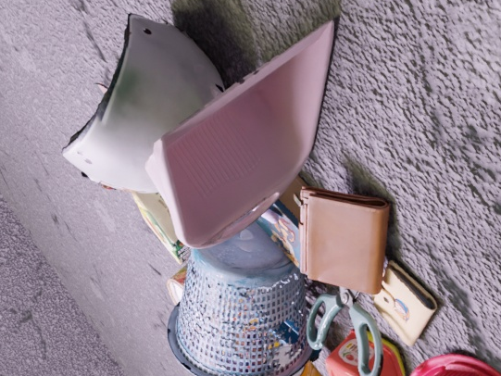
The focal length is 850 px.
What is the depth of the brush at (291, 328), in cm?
136.1
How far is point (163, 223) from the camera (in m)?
1.403
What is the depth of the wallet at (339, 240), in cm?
100.5
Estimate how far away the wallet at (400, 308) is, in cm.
105.0
